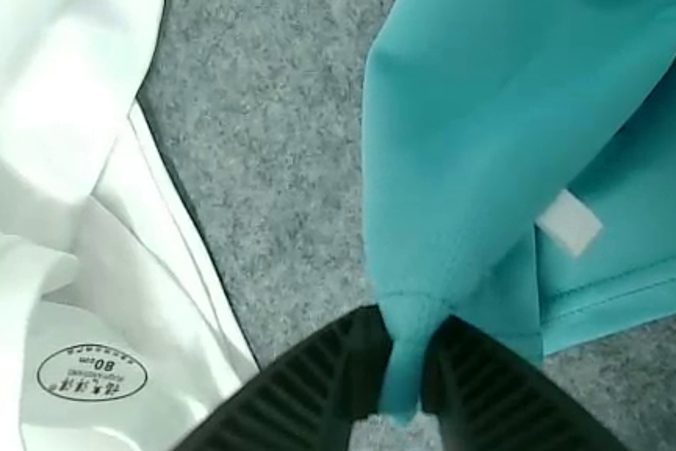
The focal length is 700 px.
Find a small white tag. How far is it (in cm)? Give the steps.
Position in the image: (565, 221)
Edge pixels: (556, 240), (586, 206)
Size in pixels = sqrt((586 - 556)^2 + (240 - 206)^2) = 45 px
Real size: about 1.3 cm
Depth = focal length * real size / size in pixels = 700 * 1.3 / 45 = 20.2 cm
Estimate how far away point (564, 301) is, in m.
0.212
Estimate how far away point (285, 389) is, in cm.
10.5
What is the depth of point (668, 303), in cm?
21.1
